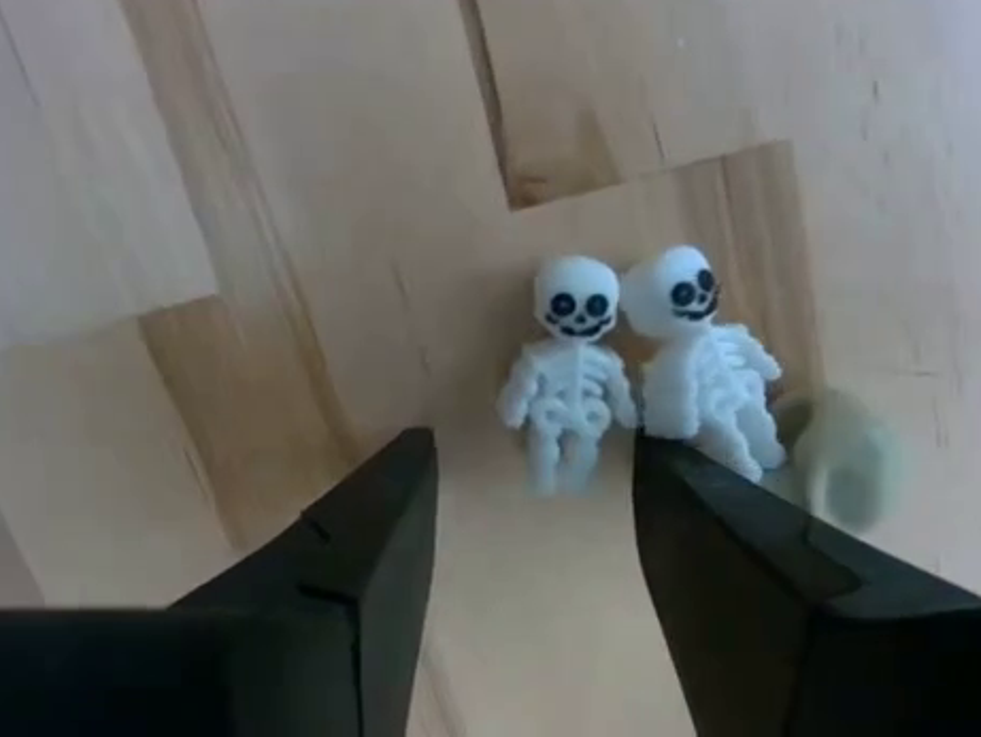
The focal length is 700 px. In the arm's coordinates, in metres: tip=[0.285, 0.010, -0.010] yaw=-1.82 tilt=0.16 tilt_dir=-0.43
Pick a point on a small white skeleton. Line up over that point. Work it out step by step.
Small white skeleton: pixel (564, 392)
Where the gripper would land: (551, 470)
Error right in the picture: about 0.001 m
Error up in the picture: about 0.015 m
Picture right, in the arm's axes = (cos(yaw), sin(yaw)) = (cos(-1.82), sin(-1.82)) = (-0.247, -0.969)
Picture up, in the arm's axes = (-sin(yaw), cos(yaw)) = (0.969, -0.247)
Move = error right * picture right + error up * picture up = 0.001 * (-0.247, -0.969) + 0.015 * (0.969, -0.247) = (0.014, -0.005) m
Target = tip + move = (0.285, 0.010) + (0.014, -0.005) = (0.299, 0.005) m
Length of the move = sqrt(0.014^2 + (-0.005)^2) = 0.015 m
Lined up to begin with (within 0.02 m)? 0.015 < 0.02, so yes
